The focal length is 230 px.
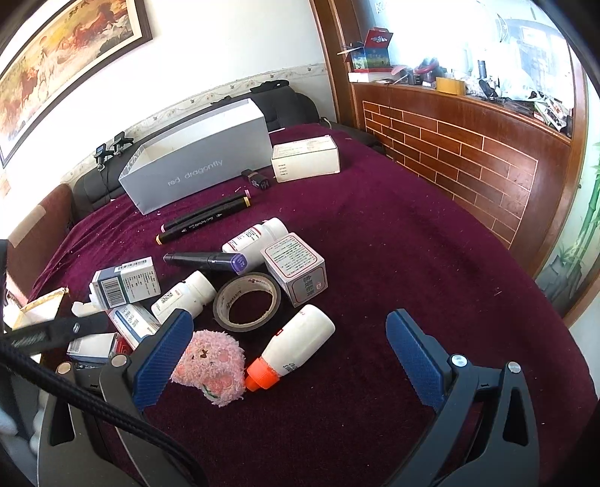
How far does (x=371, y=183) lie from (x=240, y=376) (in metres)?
0.274

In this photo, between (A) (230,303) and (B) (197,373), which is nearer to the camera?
(B) (197,373)

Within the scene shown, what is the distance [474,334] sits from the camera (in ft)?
0.389

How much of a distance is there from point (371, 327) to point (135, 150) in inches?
62.62

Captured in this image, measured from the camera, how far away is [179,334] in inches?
3.65

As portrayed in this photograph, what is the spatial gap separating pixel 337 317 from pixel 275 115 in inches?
55.01

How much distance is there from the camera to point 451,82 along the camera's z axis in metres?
0.440

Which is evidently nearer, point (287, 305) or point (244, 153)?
point (287, 305)

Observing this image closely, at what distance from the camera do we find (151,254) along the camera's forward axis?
0.932ft

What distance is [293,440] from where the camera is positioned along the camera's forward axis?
0.103 m

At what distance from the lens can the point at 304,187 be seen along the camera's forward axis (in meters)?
0.318

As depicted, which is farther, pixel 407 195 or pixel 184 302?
pixel 407 195

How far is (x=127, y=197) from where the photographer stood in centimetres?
51.3

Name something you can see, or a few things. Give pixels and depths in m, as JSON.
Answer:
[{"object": "wood-panelled wall", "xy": [469, 150], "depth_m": 0.523}, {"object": "pink plush toy", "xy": [212, 365], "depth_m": 0.125}, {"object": "tape roll", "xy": [248, 302], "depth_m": 0.194}, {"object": "white orange-capped bottle", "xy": [296, 347], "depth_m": 0.132}, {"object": "white carton", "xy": [306, 157], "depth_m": 0.320}, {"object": "maroon-clothed table", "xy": [413, 244], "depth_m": 0.198}]

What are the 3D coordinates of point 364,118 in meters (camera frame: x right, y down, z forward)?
(0.409, -0.690, 1.064)

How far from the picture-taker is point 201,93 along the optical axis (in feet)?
3.995

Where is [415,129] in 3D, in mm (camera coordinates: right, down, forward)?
(496, -457, 717)

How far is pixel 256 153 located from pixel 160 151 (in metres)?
0.268
